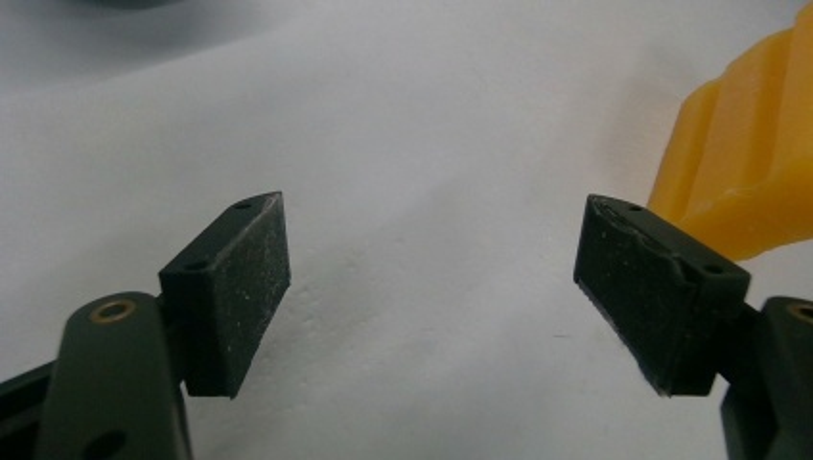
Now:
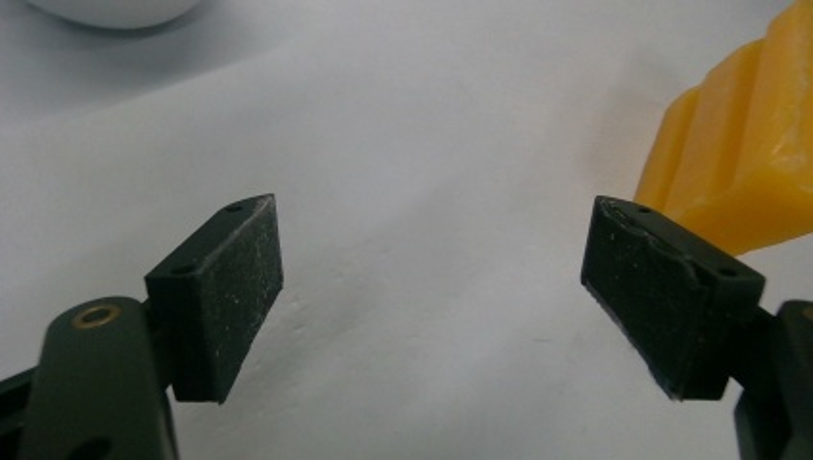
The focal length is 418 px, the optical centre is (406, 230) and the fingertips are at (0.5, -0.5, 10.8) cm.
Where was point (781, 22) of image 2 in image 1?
[807, 12]
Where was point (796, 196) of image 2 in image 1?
out of view
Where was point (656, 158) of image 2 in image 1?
[676, 150]
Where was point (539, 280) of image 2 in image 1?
[558, 274]
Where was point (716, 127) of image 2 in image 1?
[744, 118]
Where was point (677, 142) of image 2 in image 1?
[698, 135]
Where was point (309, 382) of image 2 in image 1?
[320, 377]
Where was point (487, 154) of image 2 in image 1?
[503, 143]
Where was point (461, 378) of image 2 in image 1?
[479, 374]
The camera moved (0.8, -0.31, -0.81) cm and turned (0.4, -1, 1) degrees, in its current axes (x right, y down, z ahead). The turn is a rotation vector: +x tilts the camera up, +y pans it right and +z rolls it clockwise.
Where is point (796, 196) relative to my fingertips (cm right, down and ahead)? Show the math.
Same point in image 1: out of view, so can't triangulate
Depth ~ 12.4 cm
Right of the camera = (x - centre x) * depth / focal length = (796 - 406) * 12.4 / 418 = 11.6 cm
Down from the camera = (y - centre y) * depth / focal length = (196 - 230) * 12.4 / 418 = -1.0 cm
From the fingertips = (right, down, depth) - fingertips = (11.6, -1.0, 12.4) - (0.5, -0.5, 10.8) = (11.1, -0.5, 1.6) cm
Would closing now pinch that exact spot? no
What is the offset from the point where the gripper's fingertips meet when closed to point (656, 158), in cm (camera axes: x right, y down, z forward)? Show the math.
Same point in image 1: (676, 150)
Lens distortion: small
With the camera's turn undone = (676, 150) rotated by (-0.4, 1, -1) degrees = (685, 147)
Disparity in x = 685 - 656 = 29 px
Pixels from centre = 685 - 406 = 279 px
Depth = (focal length * move right - pixels from centre * move ahead) / disparity = (418 * 0.8 - 279 * (-0.81)) / 29 = (334.4 - (-225.99)) / 29 = 560.39 / 29 = 19.3 cm
Right of the camera ~ 11.7 cm
Down from the camera ~ -3.4 cm
From the fingertips = (right, down, depth) - fingertips = (11.7, -3.4, 19.3) - (0.5, -0.5, 10.8) = (11.2, -2.9, 8.5) cm
Would closing now pinch that exact spot? no
